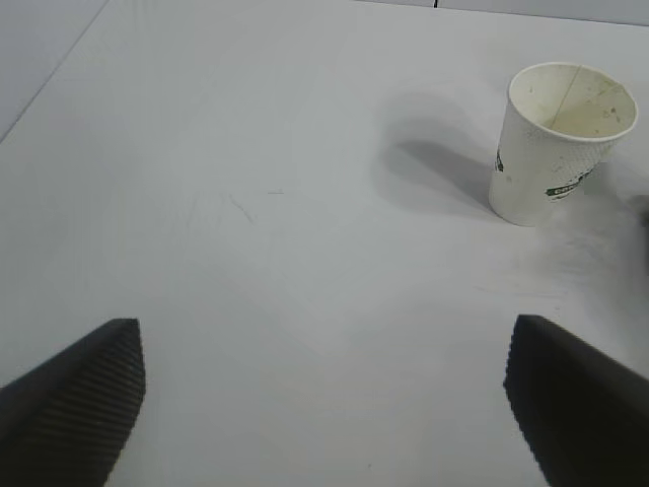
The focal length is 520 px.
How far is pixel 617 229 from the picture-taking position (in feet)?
1.432

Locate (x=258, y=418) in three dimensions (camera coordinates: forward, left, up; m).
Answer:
(0.340, 0.047, -0.123)

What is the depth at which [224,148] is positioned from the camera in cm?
50.4

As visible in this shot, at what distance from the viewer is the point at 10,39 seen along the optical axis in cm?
51.6

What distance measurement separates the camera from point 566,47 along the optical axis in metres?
0.621

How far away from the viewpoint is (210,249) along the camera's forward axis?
426 mm

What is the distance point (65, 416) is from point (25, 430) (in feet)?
0.040

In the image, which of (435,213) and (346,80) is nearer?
(435,213)

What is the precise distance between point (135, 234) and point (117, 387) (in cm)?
34.8

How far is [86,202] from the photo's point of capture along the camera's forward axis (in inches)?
18.00

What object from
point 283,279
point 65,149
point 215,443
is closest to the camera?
point 215,443

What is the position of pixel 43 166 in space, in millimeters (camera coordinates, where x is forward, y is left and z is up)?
(485, 265, 57)

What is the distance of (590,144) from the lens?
350 mm

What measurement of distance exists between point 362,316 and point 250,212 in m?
0.137

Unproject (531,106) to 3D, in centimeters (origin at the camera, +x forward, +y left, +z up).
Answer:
(41.8, -16.0, 9.8)

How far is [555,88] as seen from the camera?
410 millimetres

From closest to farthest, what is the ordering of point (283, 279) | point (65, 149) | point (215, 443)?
1. point (215, 443)
2. point (283, 279)
3. point (65, 149)

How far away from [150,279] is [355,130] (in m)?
0.244

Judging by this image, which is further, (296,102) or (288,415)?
(296,102)

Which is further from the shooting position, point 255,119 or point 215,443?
point 255,119

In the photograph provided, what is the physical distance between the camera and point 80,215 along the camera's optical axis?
1.469 ft

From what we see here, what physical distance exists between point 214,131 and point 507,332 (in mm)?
330
